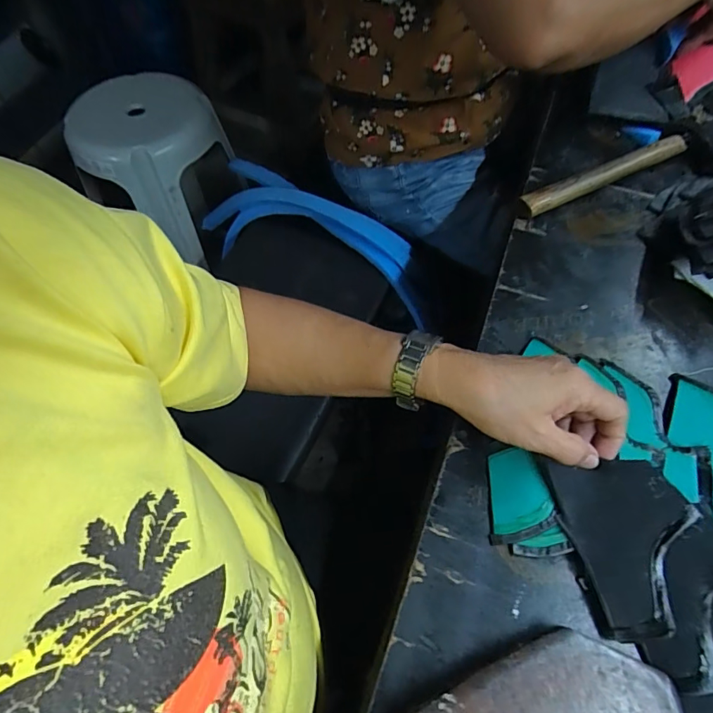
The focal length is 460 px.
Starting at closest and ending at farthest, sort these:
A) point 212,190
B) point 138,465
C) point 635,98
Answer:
point 138,465 < point 635,98 < point 212,190

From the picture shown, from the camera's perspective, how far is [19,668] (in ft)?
0.484

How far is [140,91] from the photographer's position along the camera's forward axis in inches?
36.61

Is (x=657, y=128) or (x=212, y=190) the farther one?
(x=212, y=190)

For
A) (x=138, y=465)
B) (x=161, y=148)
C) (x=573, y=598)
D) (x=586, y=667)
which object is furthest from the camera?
(x=161, y=148)

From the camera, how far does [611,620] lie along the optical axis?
299mm

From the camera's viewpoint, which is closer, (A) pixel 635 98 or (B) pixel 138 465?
(B) pixel 138 465

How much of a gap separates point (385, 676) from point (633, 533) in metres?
0.190

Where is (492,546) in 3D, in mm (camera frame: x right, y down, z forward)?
(100, 139, 334)

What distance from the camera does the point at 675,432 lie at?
0.360 metres

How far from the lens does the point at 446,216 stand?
679mm

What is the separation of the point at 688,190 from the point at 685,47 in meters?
0.192

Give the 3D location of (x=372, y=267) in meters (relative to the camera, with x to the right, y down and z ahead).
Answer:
(0.026, -0.146, 0.749)

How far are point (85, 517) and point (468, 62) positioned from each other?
65.0 centimetres

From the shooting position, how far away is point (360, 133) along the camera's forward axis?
0.673 m

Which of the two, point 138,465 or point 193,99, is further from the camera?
point 193,99

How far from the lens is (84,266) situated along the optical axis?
0.181 m

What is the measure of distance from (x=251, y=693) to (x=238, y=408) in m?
0.426

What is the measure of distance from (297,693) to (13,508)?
263 millimetres

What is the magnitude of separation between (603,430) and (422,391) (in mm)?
129

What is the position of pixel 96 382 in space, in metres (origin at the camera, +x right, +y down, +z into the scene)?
(-0.103, 0.011, 0.182)

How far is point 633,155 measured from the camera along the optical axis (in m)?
0.499

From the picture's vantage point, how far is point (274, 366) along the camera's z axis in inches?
14.21
